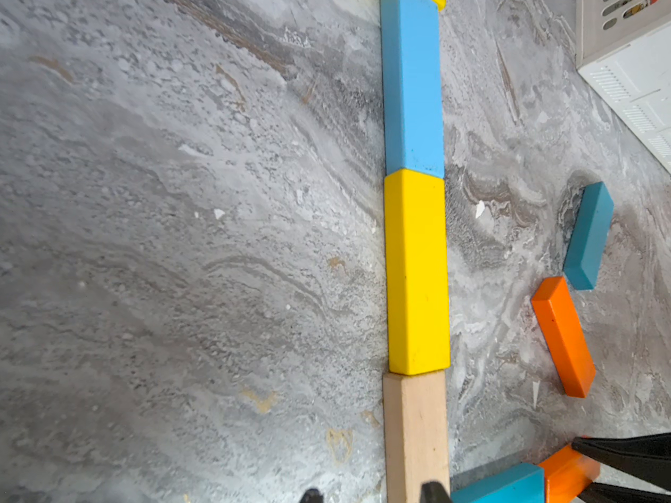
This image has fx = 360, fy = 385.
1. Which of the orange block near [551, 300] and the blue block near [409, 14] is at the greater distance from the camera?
The orange block.
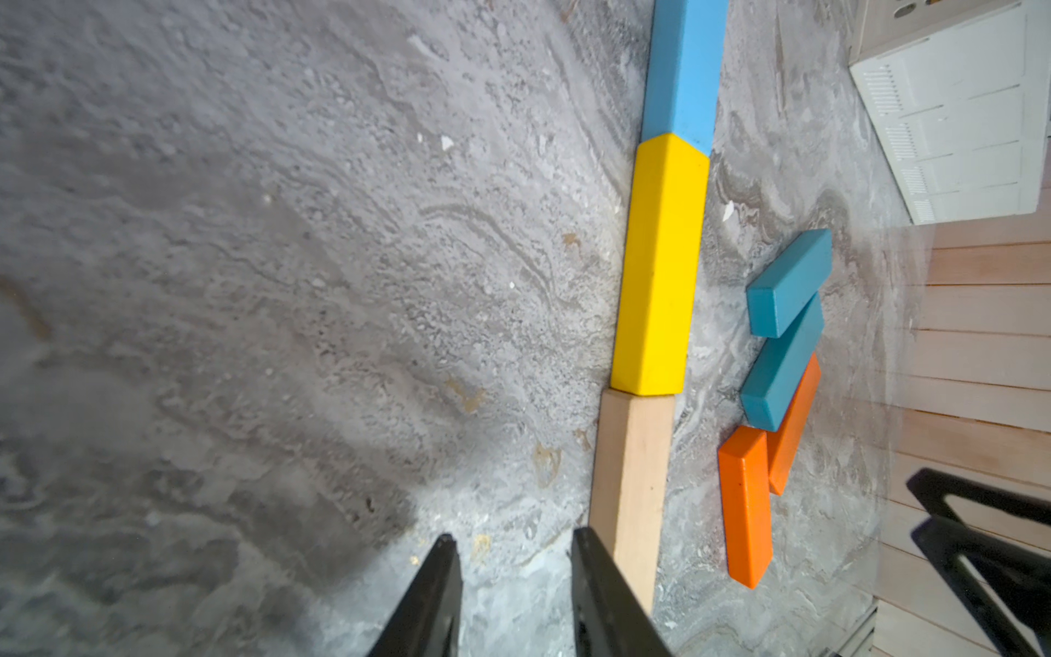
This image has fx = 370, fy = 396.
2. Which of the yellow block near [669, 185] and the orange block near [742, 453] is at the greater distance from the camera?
The orange block.
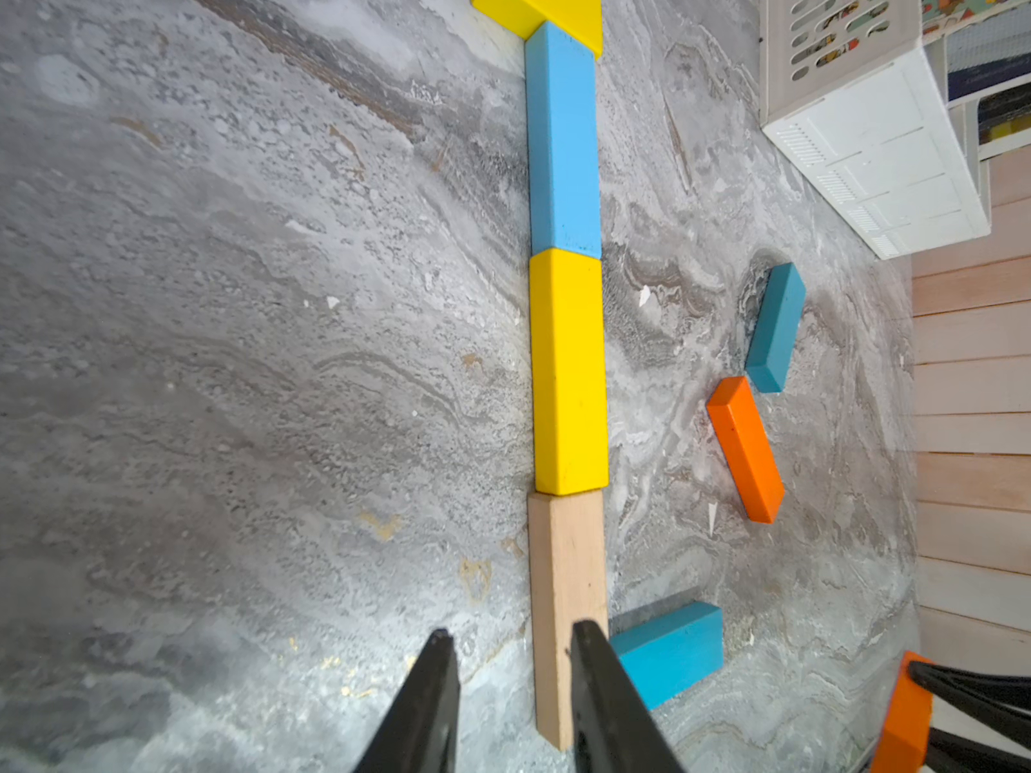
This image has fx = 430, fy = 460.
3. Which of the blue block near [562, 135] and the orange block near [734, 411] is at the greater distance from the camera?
The orange block.
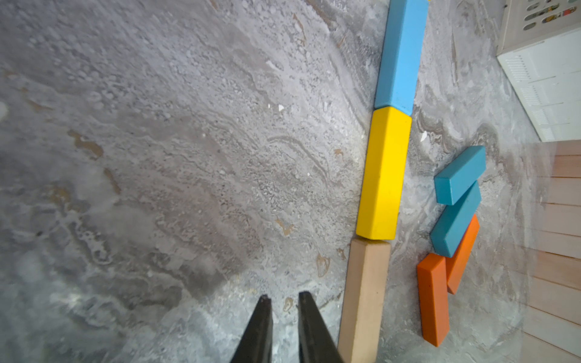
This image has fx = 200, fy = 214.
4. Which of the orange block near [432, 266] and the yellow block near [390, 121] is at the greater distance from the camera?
The orange block.
